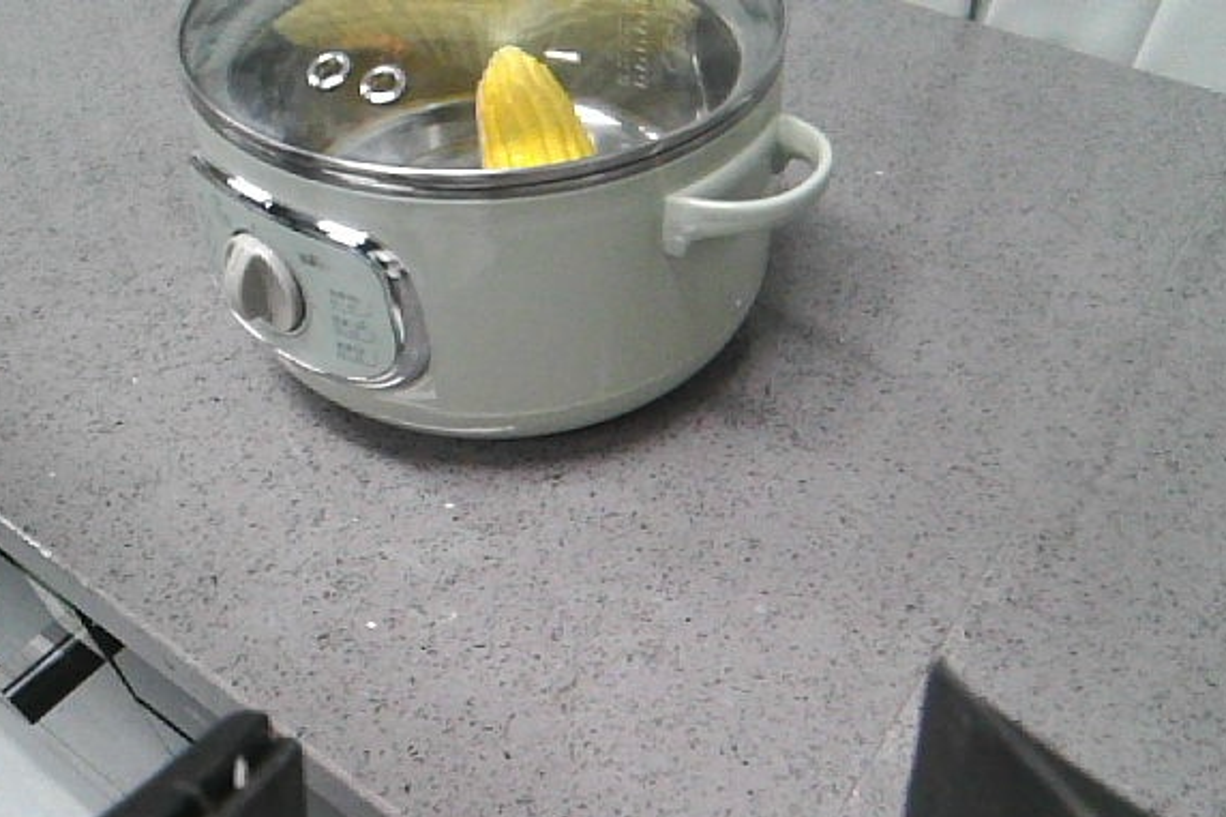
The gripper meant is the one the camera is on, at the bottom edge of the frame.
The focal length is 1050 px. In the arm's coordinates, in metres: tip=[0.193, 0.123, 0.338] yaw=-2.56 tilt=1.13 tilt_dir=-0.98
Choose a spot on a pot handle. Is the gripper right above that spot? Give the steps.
Pot handle: pixel (695, 215)
Spot straight below the gripper: below the image
Error right in the image ≈ 0.034 m
Error up in the image ≈ 0.265 m
Image right, in the arm's axes = (cos(yaw), sin(yaw)) = (cos(-2.56), sin(-2.56)) = (-0.836, -0.549)
Image up, in the arm's axes = (-sin(yaw), cos(yaw)) = (0.549, -0.836)
Move = error right × image right + error up × image up = 0.034 × (-0.836, -0.549) + 0.265 × (0.549, -0.836) = (0.117, -0.240) m
New position = tip + move = (0.193, 0.123) + (0.117, -0.240) = (0.310, -0.117) m
Length of the move = √(0.117² + (-0.240)²) = 0.267 m
Lined up (within 0.02 m)? 0.267 ≥ 0.02, so no
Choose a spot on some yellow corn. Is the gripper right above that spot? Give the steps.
Yellow corn: pixel (528, 119)
Spot straight below the gripper: below the image
Error right in the image ≈ -0.029 m
Error up in the image ≈ 0.371 m
Image right, in the arm's axes = (cos(yaw), sin(yaw)) = (cos(-2.56), sin(-2.56)) = (-0.836, -0.549)
Image up, in the arm's axes = (-sin(yaw), cos(yaw)) = (0.549, -0.836)
Move = error right × image right + error up × image up = -0.029 × (-0.836, -0.549) + 0.371 × (0.549, -0.836) = (0.228, -0.294) m
New position = tip + move = (0.193, 0.123) + (0.228, -0.294) = (0.421, -0.171) m
Length of the move = √(0.228² + (-0.294)²) = 0.372 m
Lined up (within 0.02 m)? 0.372 ≥ 0.02, so no
